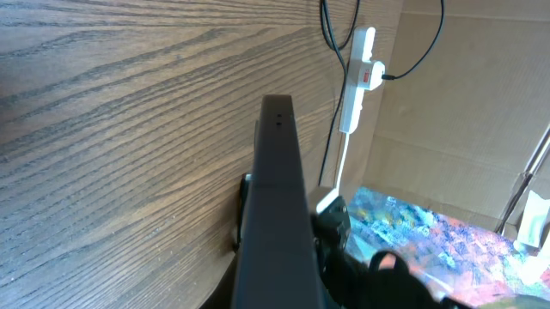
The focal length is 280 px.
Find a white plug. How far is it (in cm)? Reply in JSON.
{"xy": [365, 69], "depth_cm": 49.9}
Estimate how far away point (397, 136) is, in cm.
91.7
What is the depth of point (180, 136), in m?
0.222
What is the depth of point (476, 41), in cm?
72.5
